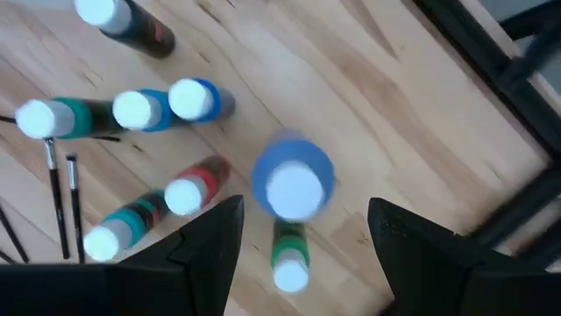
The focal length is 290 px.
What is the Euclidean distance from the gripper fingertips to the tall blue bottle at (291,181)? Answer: Roughly 3.5cm.
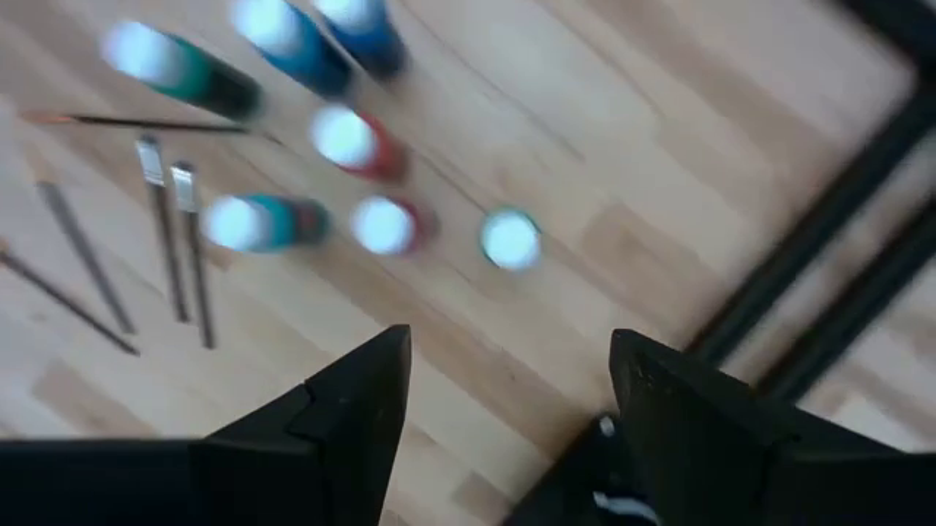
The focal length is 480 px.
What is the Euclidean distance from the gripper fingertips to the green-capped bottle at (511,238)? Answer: Roughly 13.2cm.
